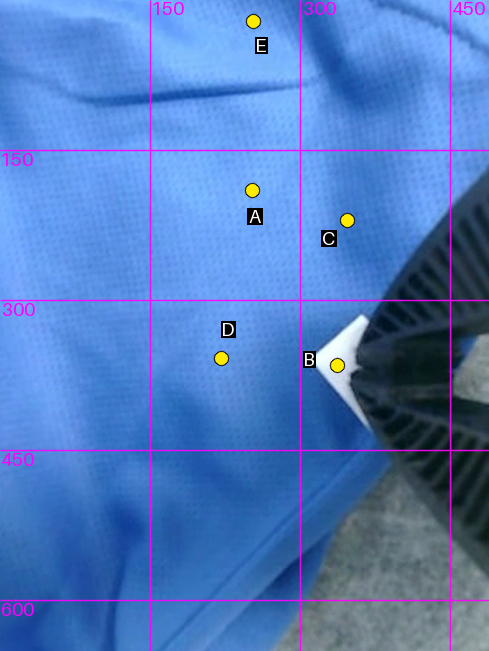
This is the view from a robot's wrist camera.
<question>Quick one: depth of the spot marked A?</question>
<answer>Looks like 14.3 centimeters.</answer>
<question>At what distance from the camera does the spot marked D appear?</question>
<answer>14.0 centimeters.</answer>
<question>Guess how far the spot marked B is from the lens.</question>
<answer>Approximately 13.5 centimeters.</answer>
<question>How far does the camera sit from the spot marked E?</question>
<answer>About 14.3 centimeters.</answer>
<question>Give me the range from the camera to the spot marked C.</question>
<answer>Estimated at 14.0 centimeters.</answer>
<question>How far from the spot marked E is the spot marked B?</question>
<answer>Looks like 8.0 centimeters.</answer>
